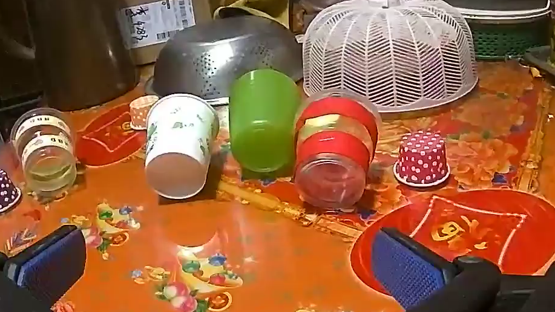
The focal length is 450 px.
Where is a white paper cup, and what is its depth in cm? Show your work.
Location: (183, 124)
Opposite edges: (178, 198), (184, 94)
Apparent size = √((184 − 178)² + (198 − 94)²) = 104 px
True size ≈ 9.2 cm
Depth = focal length × true size ÷ apparent size = 450 × 9.2 ÷ 104 = 39.8 cm
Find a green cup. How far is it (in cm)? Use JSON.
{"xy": [264, 97], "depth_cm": 38.5}
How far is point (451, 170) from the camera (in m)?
0.335
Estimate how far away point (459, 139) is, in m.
0.375
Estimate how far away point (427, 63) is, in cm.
41.4
